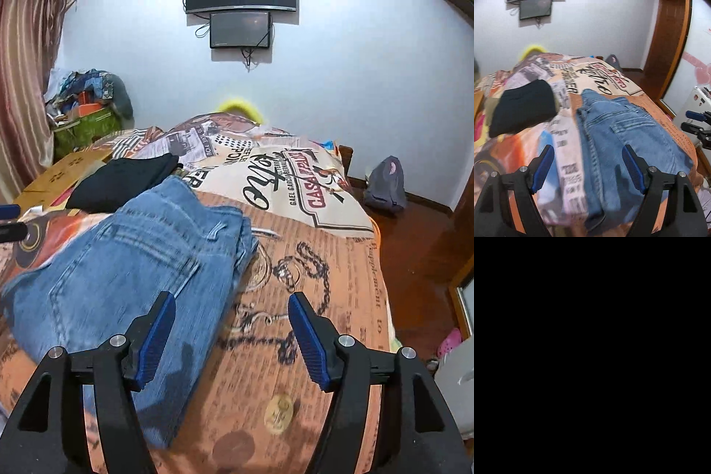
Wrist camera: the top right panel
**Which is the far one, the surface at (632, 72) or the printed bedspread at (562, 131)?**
surface at (632, 72)

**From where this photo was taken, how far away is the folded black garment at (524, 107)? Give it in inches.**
11.9

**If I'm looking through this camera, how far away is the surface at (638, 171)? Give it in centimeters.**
7.1

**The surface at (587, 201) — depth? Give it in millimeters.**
132

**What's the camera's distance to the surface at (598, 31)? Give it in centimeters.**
128.1

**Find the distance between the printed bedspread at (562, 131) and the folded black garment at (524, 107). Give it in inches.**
6.5

